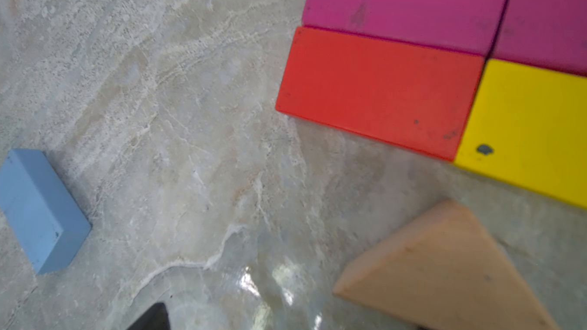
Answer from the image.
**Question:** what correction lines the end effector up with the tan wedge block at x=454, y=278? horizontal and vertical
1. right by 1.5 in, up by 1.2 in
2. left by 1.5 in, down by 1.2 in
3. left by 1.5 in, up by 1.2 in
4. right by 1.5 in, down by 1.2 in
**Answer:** 1

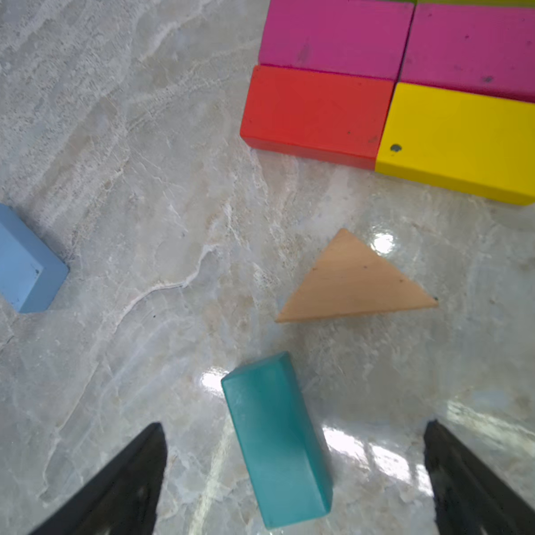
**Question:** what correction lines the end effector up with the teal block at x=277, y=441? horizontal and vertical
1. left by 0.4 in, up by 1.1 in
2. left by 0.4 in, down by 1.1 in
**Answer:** 2

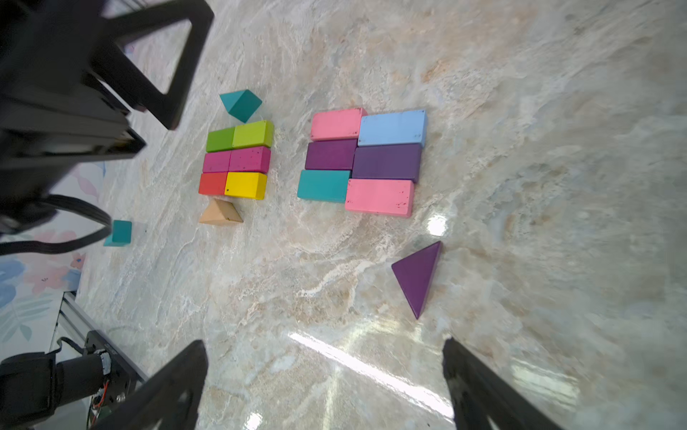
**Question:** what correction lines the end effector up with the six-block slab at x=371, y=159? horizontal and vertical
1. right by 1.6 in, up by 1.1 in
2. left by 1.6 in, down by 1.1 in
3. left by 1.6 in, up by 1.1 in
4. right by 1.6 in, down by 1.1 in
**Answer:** 1

